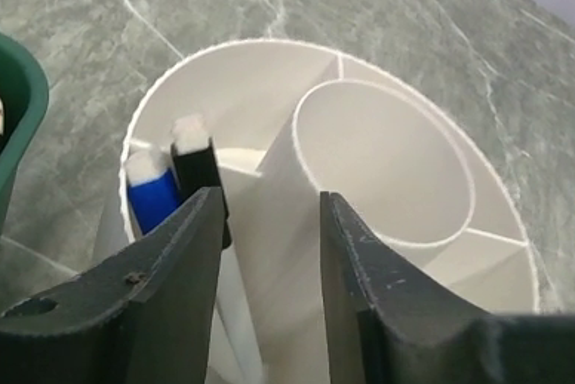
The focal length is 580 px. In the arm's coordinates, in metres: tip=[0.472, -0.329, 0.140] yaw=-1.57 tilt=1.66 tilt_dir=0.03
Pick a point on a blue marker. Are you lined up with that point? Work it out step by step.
Blue marker: pixel (151, 183)
Going straight down, the gripper lands at: (170, 373)
Error right in the image ~ -0.029 m
Error up in the image ~ 0.013 m
Image right, in the arm's axes = (cos(yaw), sin(yaw)) = (cos(-1.57), sin(-1.57)) = (0.001, -1.000)
Image up, in the arm's axes = (-sin(yaw), cos(yaw)) = (1.000, 0.001)
Move = error right * image right + error up * image up = -0.029 * (0.001, -1.000) + 0.013 * (1.000, 0.001) = (0.013, 0.029) m
Goal = tip + move = (0.472, -0.329) + (0.013, 0.029) = (0.485, -0.300) m
Distance to move = sqrt(0.013**2 + 0.029**2) = 0.032 m
Lined up (within 0.02 m)? 0.032 >= 0.02, so no
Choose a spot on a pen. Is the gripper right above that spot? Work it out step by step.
Pen: pixel (194, 153)
Going straight down, the gripper lands at: (170, 373)
Error right in the image ~ -0.019 m (measured parallel to the ground, though from here the point appears right of the landing spot)
Error up in the image ~ 0.023 m
Image right, in the arm's axes = (cos(yaw), sin(yaw)) = (cos(-1.57), sin(-1.57)) = (0.001, -1.000)
Image up, in the arm's axes = (-sin(yaw), cos(yaw)) = (1.000, 0.001)
Move = error right * image right + error up * image up = -0.019 * (0.001, -1.000) + 0.023 * (1.000, 0.001) = (0.023, 0.019) m
Goal = tip + move = (0.472, -0.329) + (0.023, 0.019) = (0.495, -0.310) m
Distance to move = sqrt(0.023**2 + 0.019**2) = 0.030 m
Lined up (within 0.02 m)? 0.030 >= 0.02, so no
